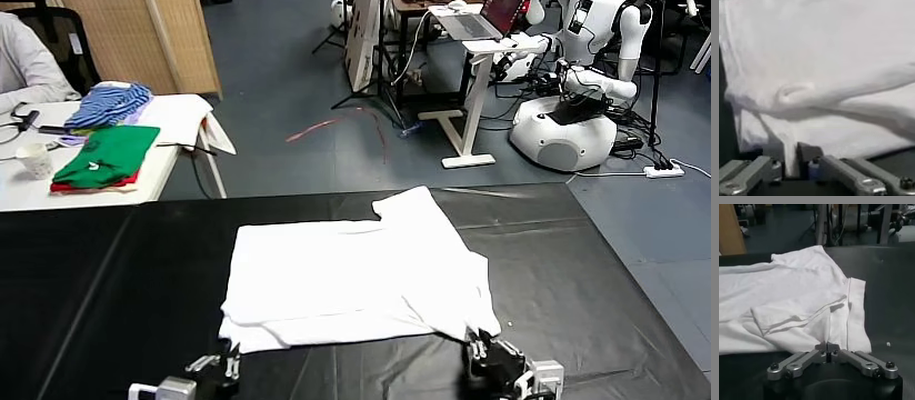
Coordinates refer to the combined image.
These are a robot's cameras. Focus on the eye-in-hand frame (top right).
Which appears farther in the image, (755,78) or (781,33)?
(781,33)

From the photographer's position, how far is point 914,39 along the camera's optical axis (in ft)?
1.15

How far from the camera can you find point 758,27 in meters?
0.38

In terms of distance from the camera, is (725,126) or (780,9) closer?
(725,126)

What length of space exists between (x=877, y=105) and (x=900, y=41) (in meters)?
0.12

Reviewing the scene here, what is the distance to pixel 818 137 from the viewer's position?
26.9 cm

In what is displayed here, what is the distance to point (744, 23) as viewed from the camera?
392 mm

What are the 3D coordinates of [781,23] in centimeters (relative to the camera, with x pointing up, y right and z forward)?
(9.3, -4.4, 39.1)

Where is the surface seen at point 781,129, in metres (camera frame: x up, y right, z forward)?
(-0.025, -0.029, 0.262)

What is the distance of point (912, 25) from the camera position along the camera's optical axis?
36.9 cm

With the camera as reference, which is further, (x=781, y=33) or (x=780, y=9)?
(x=780, y=9)

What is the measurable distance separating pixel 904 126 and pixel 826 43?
13.8cm

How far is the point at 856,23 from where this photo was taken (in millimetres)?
380

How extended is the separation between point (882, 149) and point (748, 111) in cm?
11.0

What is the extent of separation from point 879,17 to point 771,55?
14.1cm

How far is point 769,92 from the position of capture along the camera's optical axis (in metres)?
0.28

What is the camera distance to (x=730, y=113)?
0.28 metres
